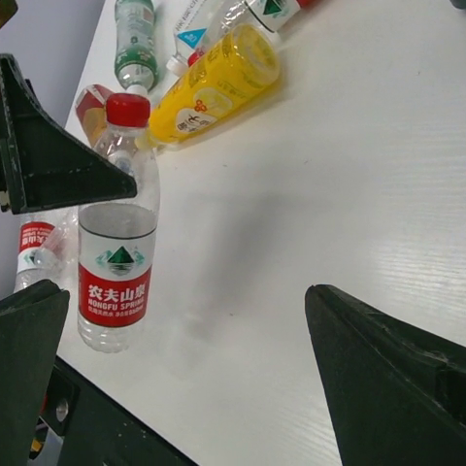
If we only count the gripper's forward direction, how far is the yellow bottle seen at (236, 70) from the fingertips?

12.2 inches

Tell me whether the yellow bottle seen at (236, 70) is left or right of the end effector.

right

